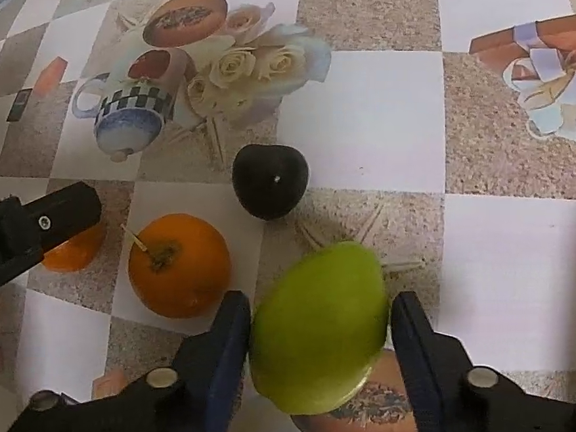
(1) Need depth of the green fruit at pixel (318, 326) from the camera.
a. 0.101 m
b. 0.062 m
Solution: a.
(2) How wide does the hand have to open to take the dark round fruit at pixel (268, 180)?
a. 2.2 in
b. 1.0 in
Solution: b.
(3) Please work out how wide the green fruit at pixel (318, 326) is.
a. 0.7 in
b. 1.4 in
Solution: b.
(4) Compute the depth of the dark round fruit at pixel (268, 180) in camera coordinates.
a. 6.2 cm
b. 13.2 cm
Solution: b.
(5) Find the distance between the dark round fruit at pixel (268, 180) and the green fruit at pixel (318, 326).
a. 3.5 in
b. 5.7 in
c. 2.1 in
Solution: c.
